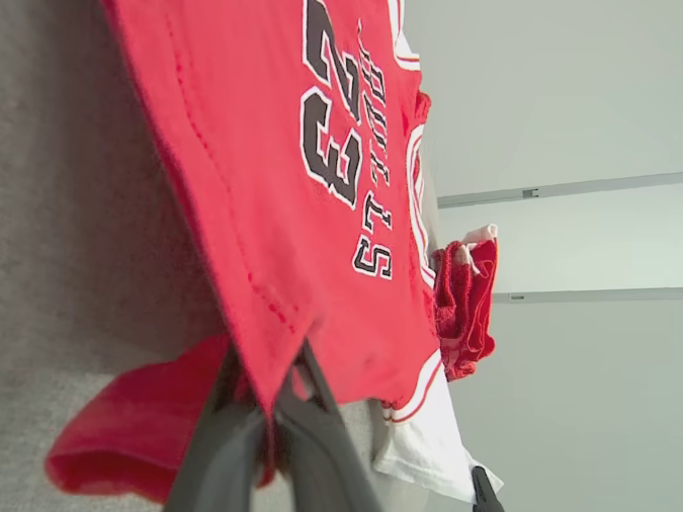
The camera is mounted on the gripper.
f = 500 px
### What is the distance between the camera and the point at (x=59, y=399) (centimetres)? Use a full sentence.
The point at (x=59, y=399) has a depth from the camera of 11.3 centimetres.

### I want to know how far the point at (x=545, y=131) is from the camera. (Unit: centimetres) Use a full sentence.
The camera sees the point at (x=545, y=131) at a depth of 112.8 centimetres.

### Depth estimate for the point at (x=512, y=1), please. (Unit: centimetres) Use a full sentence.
Measured from the camera, the point at (x=512, y=1) is 84.6 centimetres away.

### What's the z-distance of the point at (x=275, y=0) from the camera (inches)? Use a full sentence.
The point at (x=275, y=0) appears at a camera distance of 8.5 inches.

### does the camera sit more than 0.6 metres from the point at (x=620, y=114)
Yes

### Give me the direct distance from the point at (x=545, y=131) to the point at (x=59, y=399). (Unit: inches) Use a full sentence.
As the crow flies, the point at (x=545, y=131) to the point at (x=59, y=399) is 46.0 inches.

